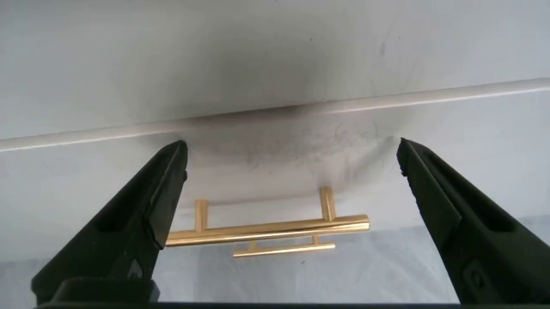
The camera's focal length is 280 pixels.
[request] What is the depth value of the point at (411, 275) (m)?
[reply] Somewhere near 0.443 m.
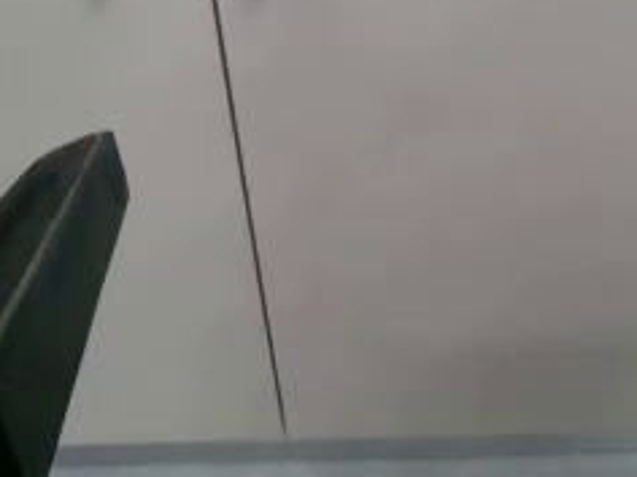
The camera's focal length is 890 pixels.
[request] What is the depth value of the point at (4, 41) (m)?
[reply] Somewhere near 0.476 m.
